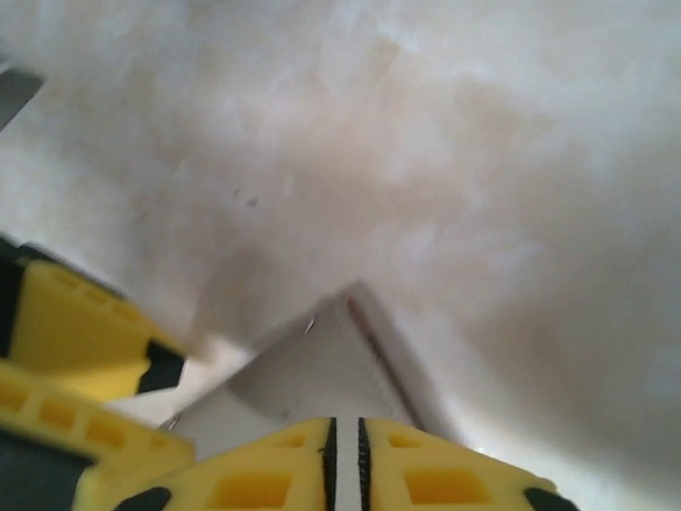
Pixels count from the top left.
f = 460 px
the card holder at (310, 367) depth value: 6 inches.
the spot at (208, 238) or the spot at (99, 128) farther away: The spot at (99, 128).
the spot at (412, 343) depth beyond the spot at (11, 456): 2 inches.
distance the spot at (412, 343) to the spot at (513, 93): 3 inches.
the spot at (208, 238)–the spot at (11, 456) distance: 5 inches.
